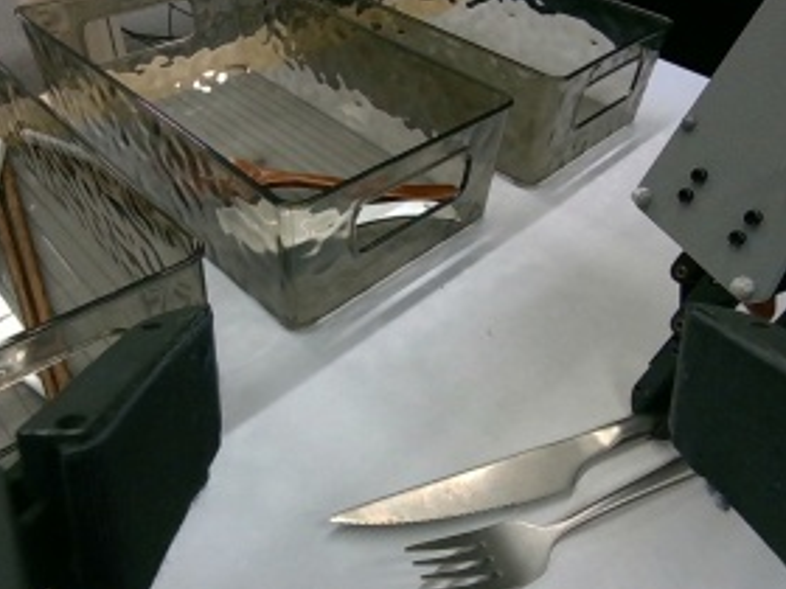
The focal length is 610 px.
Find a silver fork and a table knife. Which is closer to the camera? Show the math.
Silver fork: at (501, 553), depth ≈ 22.7 cm
Table knife: at (537, 472), depth ≈ 25.2 cm
Compare the depths: 22.7 < 25.2
Closer: silver fork
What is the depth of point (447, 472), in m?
0.249
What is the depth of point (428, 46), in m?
0.395
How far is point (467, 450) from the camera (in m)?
0.257
